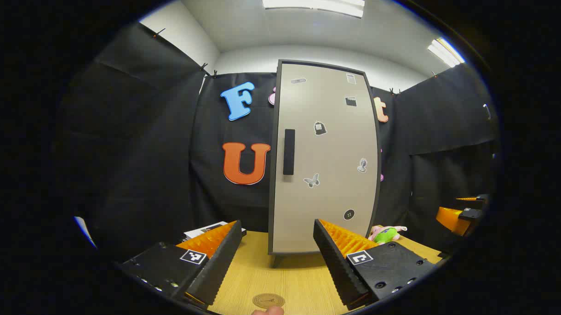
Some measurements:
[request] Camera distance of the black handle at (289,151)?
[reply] 42.3 centimeters
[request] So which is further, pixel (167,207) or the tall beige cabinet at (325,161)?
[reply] pixel (167,207)
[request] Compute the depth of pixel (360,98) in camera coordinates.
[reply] 44.5 centimeters
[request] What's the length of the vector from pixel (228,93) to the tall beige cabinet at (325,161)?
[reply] 95.7 centimeters
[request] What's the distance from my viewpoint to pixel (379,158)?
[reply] 42.6 centimeters
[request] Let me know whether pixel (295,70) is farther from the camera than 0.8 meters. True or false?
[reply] false
